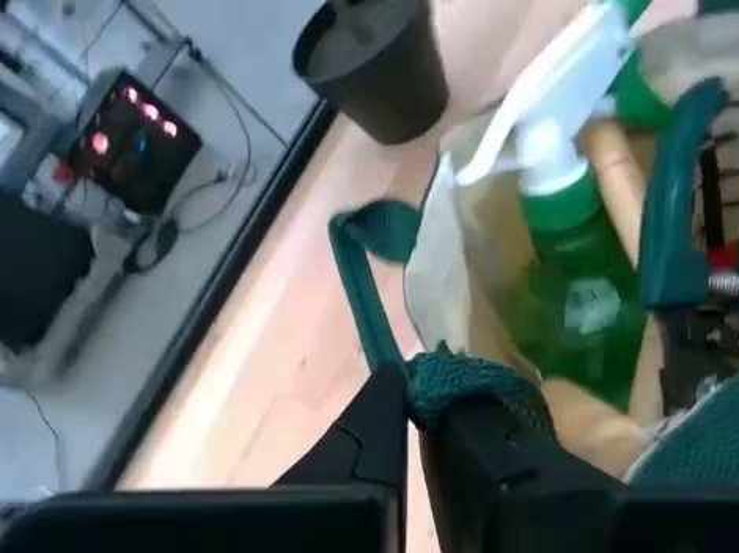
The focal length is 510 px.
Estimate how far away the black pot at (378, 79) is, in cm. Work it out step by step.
True size ≈ 11.5 cm
Edges: (301, 76), (443, 69)
Size in pixels = √((443 - 301)² + (76 - 69)²) = 142 px
Depth = focal length × true size / size in pixels = 510 × 11.5 / 142 = 41.3 cm
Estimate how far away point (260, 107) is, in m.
2.382
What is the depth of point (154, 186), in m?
2.455
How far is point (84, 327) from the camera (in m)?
2.207
